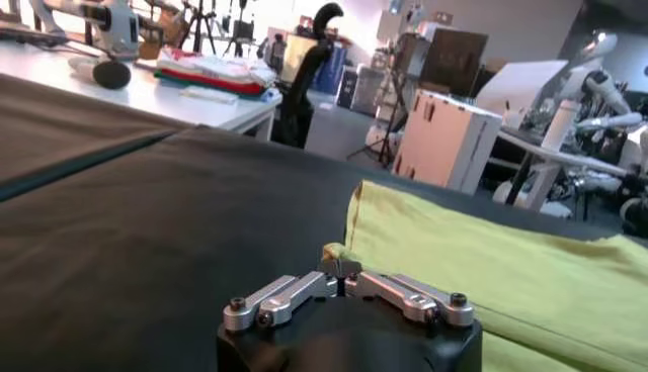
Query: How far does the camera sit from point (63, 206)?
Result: ~275 mm
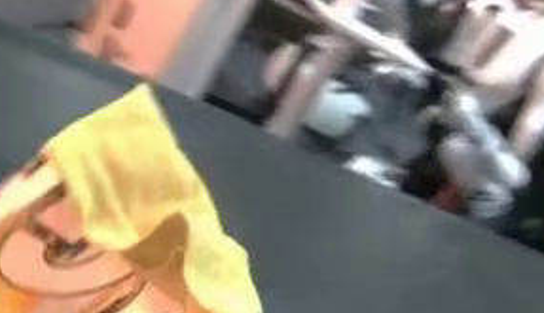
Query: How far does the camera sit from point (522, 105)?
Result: ~2184 mm
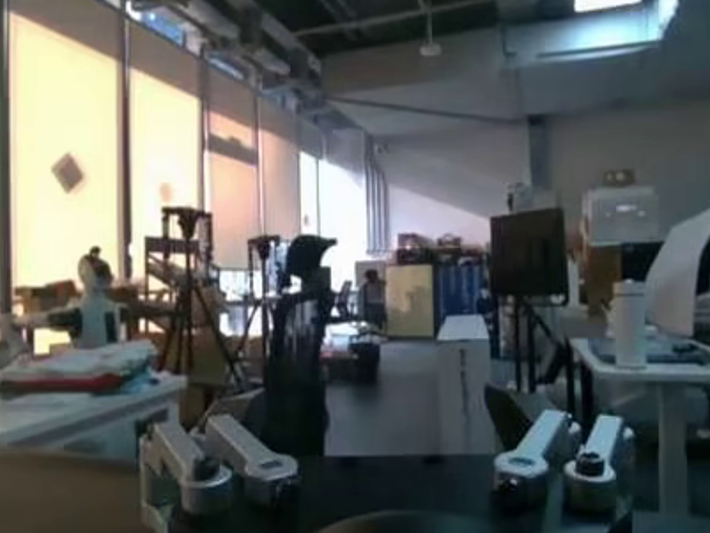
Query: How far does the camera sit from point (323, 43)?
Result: ~7264 mm
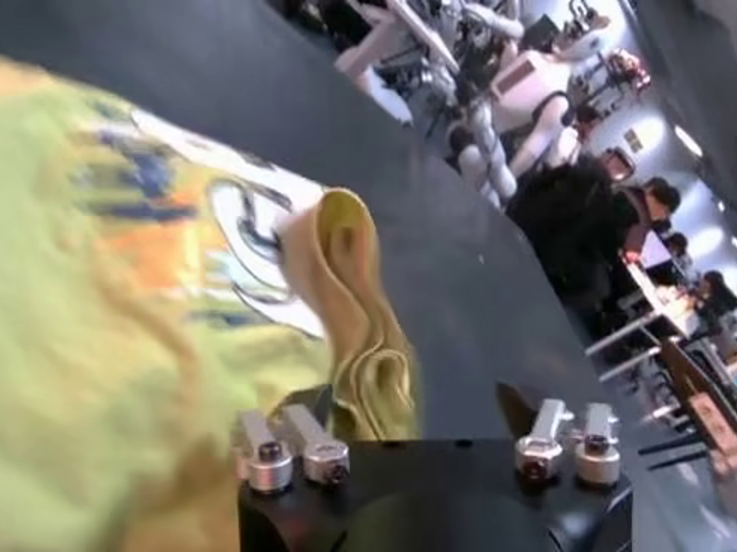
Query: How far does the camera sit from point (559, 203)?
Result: ~2980 mm
